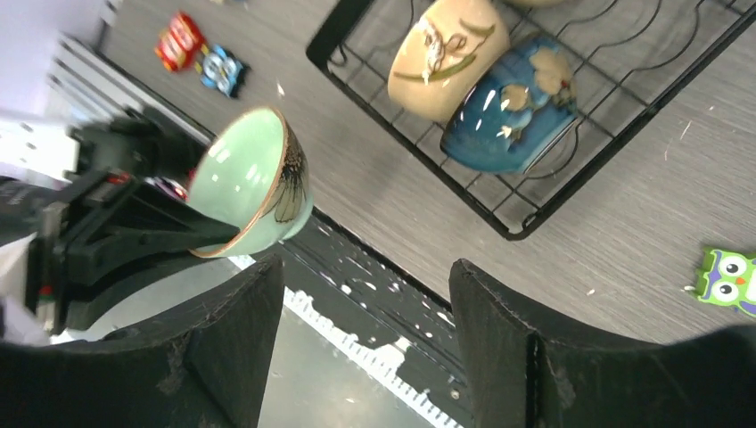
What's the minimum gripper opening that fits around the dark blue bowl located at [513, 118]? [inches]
Probably around 2.9 inches.
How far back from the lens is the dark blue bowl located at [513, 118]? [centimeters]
It's about 27.7 centimeters away.
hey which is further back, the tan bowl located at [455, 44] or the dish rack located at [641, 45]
The dish rack, it's more distant.
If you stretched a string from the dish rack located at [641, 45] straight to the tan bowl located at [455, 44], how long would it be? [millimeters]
I get 190 millimeters.
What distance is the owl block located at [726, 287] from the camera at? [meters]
0.329 meters from the camera.
